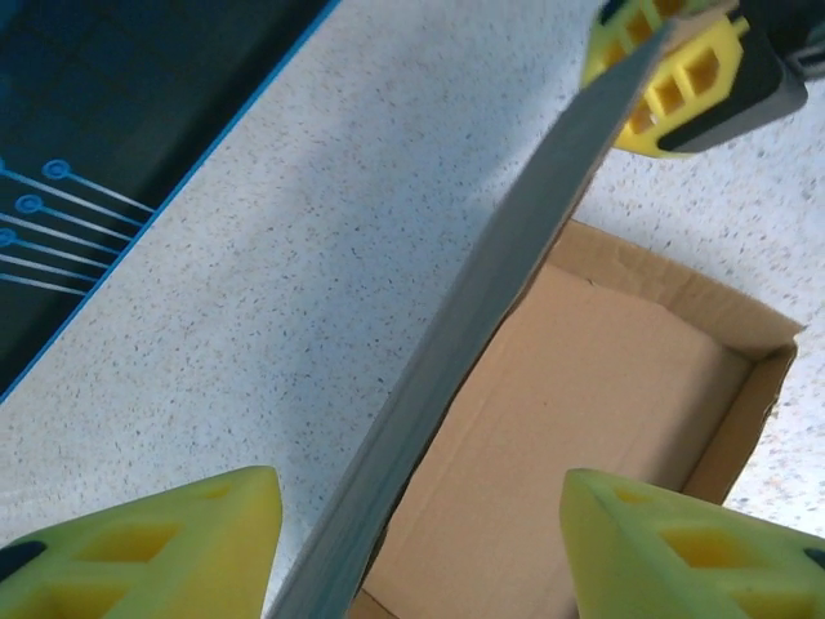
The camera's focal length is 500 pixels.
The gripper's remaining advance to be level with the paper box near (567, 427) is 0.189 m.
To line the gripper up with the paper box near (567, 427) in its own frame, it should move 0.096 m to the right and 0.143 m down.
